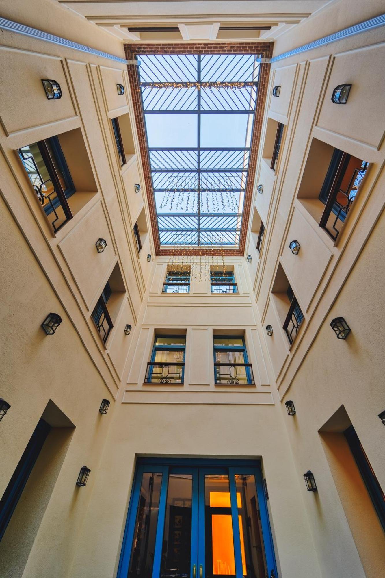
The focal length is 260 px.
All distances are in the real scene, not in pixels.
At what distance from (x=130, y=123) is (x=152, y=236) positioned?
286 centimetres

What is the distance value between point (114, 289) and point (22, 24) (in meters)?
3.51

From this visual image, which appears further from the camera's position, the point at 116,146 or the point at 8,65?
the point at 116,146

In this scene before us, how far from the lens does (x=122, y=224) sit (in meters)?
4.71

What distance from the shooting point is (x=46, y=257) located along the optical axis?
97.2 inches

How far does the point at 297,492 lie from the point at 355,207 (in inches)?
139

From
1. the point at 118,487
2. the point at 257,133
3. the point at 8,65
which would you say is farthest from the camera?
the point at 257,133

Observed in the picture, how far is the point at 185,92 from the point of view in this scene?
18.0 ft

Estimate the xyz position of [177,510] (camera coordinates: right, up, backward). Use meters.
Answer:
(-0.21, -3.03, -3.52)

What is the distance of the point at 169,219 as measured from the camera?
297 inches

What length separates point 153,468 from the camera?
12.5 feet

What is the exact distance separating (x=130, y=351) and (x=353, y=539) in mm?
3997

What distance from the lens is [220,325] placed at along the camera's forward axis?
5719mm

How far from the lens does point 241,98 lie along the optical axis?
5512 millimetres

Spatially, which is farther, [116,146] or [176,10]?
[116,146]

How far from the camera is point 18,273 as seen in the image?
6.91ft

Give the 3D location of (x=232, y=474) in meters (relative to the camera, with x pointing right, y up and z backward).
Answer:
(0.59, -2.70, -3.75)

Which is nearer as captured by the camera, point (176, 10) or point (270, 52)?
point (176, 10)

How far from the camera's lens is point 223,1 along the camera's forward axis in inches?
131

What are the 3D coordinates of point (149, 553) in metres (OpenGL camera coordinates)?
(-0.54, -3.30, -3.21)

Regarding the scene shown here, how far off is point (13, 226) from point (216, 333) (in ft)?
14.5

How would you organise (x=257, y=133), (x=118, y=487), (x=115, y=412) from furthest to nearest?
(x=257, y=133), (x=115, y=412), (x=118, y=487)

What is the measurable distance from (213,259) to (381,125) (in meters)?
5.91
